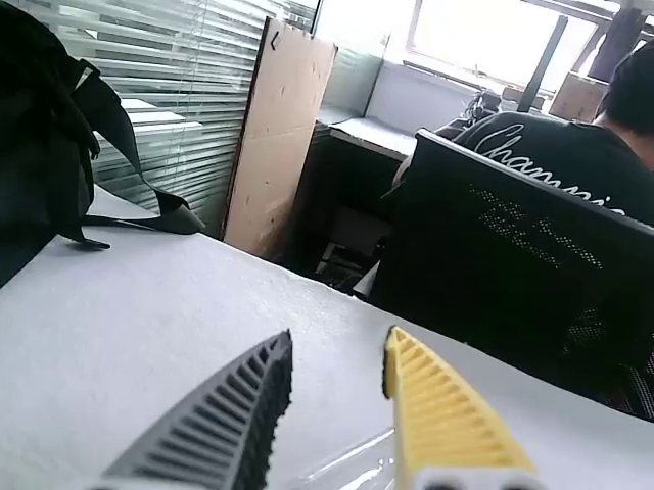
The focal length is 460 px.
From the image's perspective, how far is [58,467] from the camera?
21.7 centimetres

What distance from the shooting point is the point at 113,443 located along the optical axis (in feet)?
0.772

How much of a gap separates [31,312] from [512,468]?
288mm

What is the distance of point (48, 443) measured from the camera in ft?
0.734

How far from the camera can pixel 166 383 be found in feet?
0.898

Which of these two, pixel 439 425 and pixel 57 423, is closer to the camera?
pixel 439 425

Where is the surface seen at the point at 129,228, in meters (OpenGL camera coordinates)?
(-0.156, 0.012, -0.379)

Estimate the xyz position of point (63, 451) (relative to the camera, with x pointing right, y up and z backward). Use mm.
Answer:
(-124, -101, -224)

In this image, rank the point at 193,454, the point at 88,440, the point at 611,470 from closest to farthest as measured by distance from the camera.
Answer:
the point at 193,454, the point at 88,440, the point at 611,470

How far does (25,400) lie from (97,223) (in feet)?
0.546

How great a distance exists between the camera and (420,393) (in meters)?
0.103

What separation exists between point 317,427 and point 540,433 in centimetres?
18.4

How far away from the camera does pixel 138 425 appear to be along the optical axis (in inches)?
9.73

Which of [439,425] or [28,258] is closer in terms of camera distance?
[439,425]

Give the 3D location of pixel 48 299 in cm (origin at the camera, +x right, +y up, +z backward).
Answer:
(-17.1, -3.6, -29.3)

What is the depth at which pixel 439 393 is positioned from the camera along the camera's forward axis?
0.102 metres

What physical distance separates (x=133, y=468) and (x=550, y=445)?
14.01 inches

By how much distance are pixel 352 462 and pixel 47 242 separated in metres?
0.259

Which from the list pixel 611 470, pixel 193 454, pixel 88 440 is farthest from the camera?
pixel 611 470

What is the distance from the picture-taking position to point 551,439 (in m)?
0.352

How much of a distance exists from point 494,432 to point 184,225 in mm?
362

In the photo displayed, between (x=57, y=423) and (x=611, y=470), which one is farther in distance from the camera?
(x=611, y=470)

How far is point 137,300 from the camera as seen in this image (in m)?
0.318
